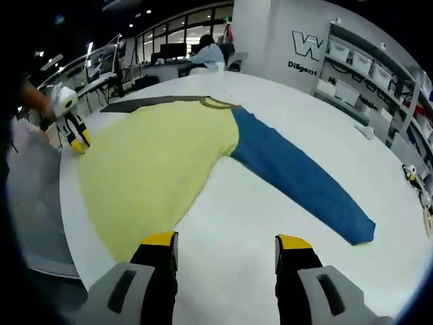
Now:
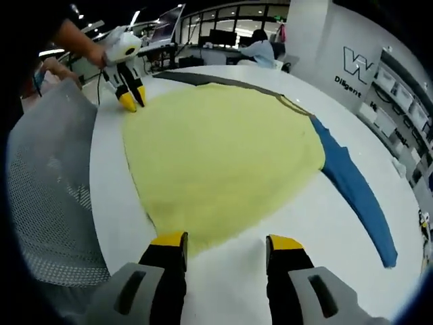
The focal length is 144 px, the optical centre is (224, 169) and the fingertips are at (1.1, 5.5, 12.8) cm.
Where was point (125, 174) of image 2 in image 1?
[84, 212]
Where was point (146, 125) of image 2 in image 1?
[95, 162]
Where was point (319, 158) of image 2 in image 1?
[233, 145]
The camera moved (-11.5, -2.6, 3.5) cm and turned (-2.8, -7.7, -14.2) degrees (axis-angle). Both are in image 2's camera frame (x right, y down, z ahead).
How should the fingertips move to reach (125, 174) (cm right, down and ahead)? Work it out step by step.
Match in image 1: (84, 212)
Lens distortion: too large to triangulate
Estimated depth ~ 15.0 cm
Right of the camera ~ -12.5 cm
Down from the camera ~ 0.7 cm
From the fingertips = (right, down, depth) - fingertips = (-12.5, 0.7, 15.0) - (1.1, 5.5, 12.8) = (-13.6, -4.8, 2.2) cm
Is that point where the fingertips would close? no
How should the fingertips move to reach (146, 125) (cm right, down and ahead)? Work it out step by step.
Match in image 1: (95, 162)
Lens distortion: too large to triangulate
Estimated depth ~ 21.3 cm
Right of the camera ~ -13.5 cm
Down from the camera ~ -7.5 cm
From the fingertips = (right, down, depth) - fingertips = (-13.5, -7.5, 21.3) - (1.1, 5.5, 12.8) = (-14.6, -13.0, 8.5) cm
Is that point where the fingertips would close? no
